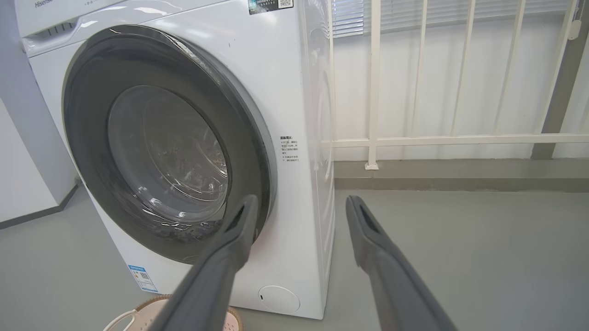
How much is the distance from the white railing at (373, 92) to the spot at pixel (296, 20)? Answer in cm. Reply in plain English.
Measured in 3D, the distance from the white railing at (373, 92) to the spot at pixel (296, 20) is 84.3 cm.

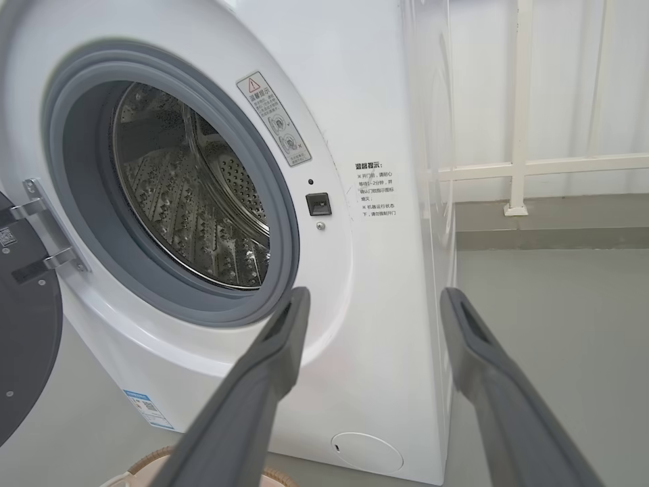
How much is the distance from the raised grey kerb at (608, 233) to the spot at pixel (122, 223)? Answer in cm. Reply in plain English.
Measured in 3D, the distance from the raised grey kerb at (608, 233) to the spot at pixel (122, 223) is 111.5 cm.

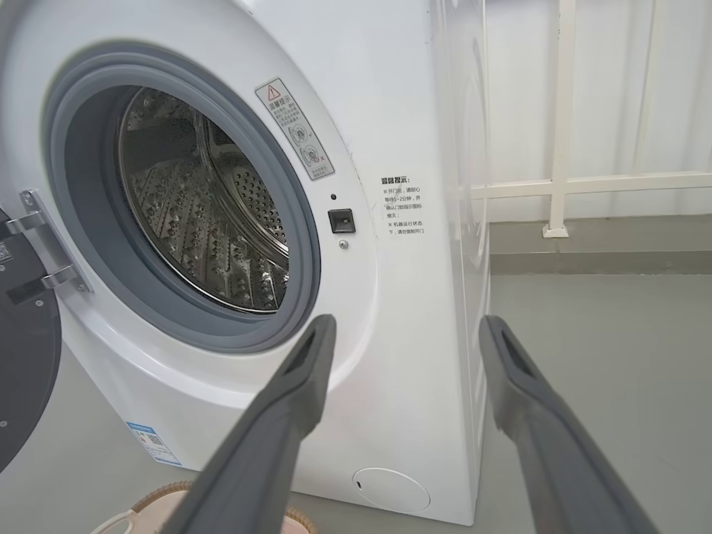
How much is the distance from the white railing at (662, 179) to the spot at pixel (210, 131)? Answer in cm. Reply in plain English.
Measured in 3D, the distance from the white railing at (662, 179) to the spot at pixel (210, 131) is 105.1 cm.

